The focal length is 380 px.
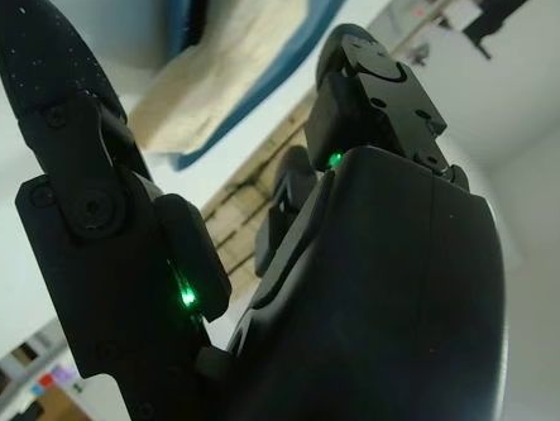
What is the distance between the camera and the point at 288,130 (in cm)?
353.6

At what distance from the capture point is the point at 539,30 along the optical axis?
147.91 inches

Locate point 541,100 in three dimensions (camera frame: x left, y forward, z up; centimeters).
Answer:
(-248.3, 398.8, 104.2)

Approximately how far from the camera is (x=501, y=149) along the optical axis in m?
4.147

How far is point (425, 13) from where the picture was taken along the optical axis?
11.703 ft

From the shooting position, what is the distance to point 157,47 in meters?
0.166

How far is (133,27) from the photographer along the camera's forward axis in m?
0.142

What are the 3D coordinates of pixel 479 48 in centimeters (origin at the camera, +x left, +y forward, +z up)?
(-180.5, 378.0, 146.9)

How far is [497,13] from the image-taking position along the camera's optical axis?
3.677 metres

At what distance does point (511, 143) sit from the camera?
13.525ft

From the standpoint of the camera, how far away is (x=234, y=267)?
3958 millimetres

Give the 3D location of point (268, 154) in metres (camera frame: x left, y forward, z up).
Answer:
(0.113, 3.638, 0.523)
